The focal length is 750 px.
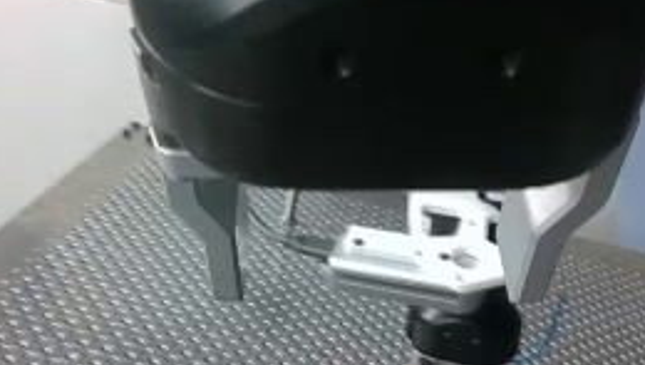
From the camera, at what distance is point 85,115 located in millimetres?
1543

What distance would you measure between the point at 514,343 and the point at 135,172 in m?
0.543

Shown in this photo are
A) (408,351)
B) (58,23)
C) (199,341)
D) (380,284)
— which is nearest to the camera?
(380,284)

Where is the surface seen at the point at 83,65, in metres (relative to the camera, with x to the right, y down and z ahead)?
(-0.467, -0.226, 1.499)

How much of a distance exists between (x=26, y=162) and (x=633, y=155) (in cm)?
119.7

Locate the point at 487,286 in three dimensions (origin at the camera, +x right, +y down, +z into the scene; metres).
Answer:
(0.085, 0.054, 0.387)

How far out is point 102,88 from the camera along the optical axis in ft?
4.960

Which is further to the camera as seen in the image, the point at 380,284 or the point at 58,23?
the point at 58,23

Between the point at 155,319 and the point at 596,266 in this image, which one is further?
the point at 596,266

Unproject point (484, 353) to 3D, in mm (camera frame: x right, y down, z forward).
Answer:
(102, 107, 466)

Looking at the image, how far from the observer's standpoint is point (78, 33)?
1.473 m

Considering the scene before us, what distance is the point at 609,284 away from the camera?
33.95 inches

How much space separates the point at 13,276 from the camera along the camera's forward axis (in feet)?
2.154

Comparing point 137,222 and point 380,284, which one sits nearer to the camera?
point 380,284

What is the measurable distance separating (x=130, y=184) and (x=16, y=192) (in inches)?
36.37

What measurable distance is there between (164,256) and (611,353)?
0.450 meters

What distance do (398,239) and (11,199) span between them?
145.8 centimetres

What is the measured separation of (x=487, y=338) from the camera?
0.463 m

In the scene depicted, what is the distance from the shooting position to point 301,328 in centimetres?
67.3

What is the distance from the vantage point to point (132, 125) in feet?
3.271

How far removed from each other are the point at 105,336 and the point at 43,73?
1.042 metres

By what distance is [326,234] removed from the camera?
83.5 cm

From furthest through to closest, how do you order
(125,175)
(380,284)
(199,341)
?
(125,175)
(199,341)
(380,284)
